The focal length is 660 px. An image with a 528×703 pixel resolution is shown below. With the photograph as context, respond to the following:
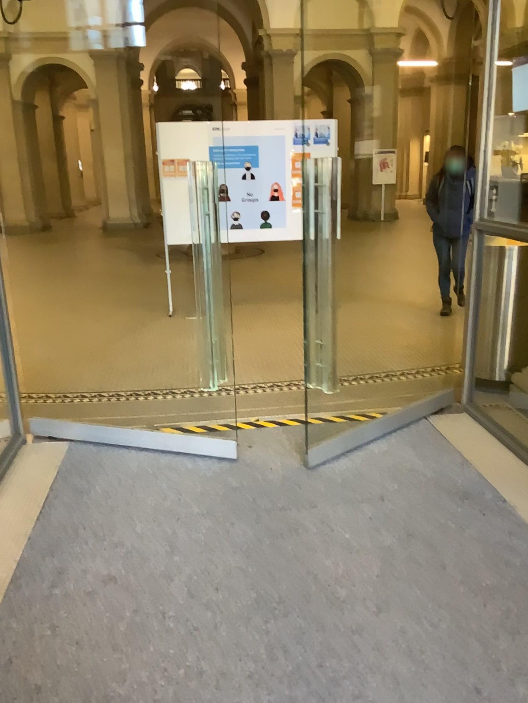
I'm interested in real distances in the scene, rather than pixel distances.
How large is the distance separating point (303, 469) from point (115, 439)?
3.71ft

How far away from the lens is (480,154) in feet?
12.2

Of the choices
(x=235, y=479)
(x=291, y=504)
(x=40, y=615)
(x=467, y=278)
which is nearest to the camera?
(x=40, y=615)

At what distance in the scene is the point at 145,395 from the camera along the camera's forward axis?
4418mm

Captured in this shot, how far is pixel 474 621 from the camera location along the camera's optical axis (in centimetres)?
219

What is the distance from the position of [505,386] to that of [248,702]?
3.11 metres

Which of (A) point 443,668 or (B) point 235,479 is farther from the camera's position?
(B) point 235,479

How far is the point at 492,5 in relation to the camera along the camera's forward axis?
11.5 ft

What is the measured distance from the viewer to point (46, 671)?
6.70 ft

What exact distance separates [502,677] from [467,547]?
0.70 metres

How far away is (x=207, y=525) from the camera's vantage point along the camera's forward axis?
9.38 feet

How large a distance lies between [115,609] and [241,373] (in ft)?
8.45

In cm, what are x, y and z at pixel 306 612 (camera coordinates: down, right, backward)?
(91, 15, -228)

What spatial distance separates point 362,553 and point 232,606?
1.94 feet

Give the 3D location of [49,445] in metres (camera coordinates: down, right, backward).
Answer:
(0.53, -1.22, -3.74)

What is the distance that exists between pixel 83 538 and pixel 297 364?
249 cm

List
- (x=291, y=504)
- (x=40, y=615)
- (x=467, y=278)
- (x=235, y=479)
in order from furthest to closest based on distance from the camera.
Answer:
(x=467, y=278), (x=235, y=479), (x=291, y=504), (x=40, y=615)

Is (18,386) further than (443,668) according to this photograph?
Yes

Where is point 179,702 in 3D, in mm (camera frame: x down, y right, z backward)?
(1022, -245, -1906)

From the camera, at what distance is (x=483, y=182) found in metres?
3.76

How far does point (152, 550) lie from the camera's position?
8.79ft

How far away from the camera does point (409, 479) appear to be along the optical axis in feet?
10.5

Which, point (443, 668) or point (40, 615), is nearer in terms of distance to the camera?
point (443, 668)
